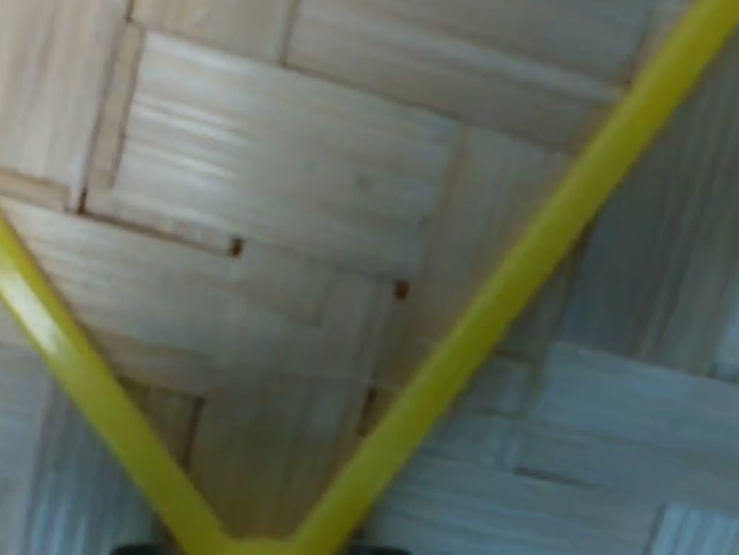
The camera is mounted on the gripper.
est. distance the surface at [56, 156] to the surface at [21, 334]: 0.017 metres.
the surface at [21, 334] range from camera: 0.120 metres.
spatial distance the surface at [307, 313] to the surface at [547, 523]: 0.030 metres.
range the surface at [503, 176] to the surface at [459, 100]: 0.008 metres.
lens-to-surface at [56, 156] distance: 0.120 metres.
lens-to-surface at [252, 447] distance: 0.122 metres.
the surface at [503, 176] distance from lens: 0.123 metres.
